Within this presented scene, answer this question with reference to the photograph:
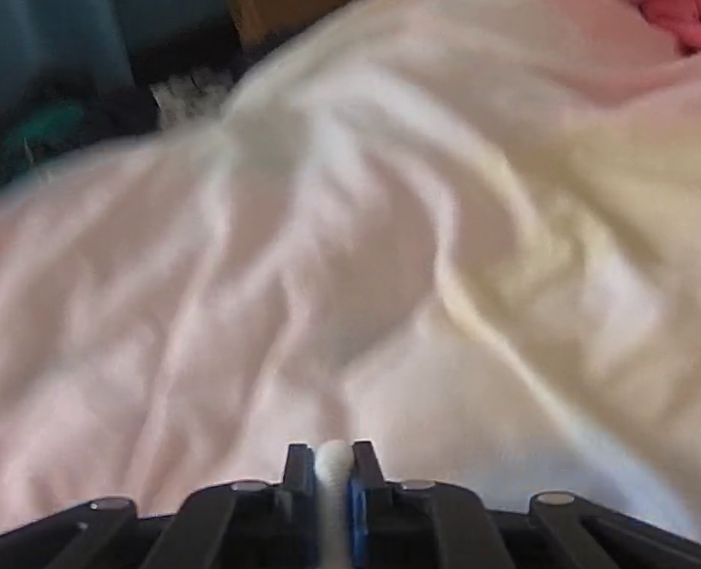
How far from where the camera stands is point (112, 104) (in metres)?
0.996

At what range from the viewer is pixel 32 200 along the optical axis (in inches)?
13.40

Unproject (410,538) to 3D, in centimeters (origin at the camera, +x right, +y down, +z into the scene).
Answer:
(0.9, 3.9, 9.2)

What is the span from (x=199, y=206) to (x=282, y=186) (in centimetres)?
4.6

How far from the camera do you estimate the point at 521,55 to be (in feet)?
1.332

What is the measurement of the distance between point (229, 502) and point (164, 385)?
159 mm

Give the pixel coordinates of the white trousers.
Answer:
[332, 528]

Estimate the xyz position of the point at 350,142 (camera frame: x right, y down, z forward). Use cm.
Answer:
(0.0, -8.0, 35.4)

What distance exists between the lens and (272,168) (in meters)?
0.352

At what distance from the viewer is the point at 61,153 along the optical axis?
35.79 inches

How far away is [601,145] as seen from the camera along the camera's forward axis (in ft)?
1.091

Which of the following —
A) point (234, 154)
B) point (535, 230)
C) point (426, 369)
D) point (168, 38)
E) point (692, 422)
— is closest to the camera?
point (692, 422)

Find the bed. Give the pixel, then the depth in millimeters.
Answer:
(485,287), 252 millimeters

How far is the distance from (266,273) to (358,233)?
0.148ft

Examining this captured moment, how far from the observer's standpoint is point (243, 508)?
9.2 centimetres

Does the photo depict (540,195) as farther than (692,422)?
Yes

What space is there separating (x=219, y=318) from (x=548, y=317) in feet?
0.436

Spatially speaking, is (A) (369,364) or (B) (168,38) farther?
(B) (168,38)

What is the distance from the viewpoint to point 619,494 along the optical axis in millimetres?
164
